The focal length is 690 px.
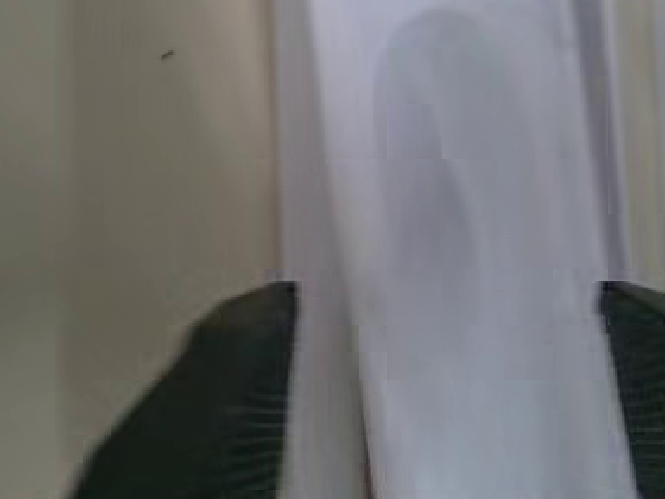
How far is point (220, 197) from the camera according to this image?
0.120 meters

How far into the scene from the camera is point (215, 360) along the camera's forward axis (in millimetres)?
74

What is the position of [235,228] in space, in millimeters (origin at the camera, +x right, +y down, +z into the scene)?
(-17, -4, 121)

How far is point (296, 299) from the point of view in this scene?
3.65 inches

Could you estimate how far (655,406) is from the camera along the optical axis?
79 millimetres

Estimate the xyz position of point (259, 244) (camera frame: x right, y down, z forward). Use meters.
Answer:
(-0.013, -0.001, 0.124)

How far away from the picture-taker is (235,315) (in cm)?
8.3

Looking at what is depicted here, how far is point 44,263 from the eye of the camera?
0.105m

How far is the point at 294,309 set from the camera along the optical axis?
3.59 inches

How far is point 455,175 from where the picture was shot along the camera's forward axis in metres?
0.150

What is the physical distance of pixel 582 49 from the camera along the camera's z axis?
184 mm

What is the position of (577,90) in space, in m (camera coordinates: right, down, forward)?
(0.067, -0.044, 0.182)
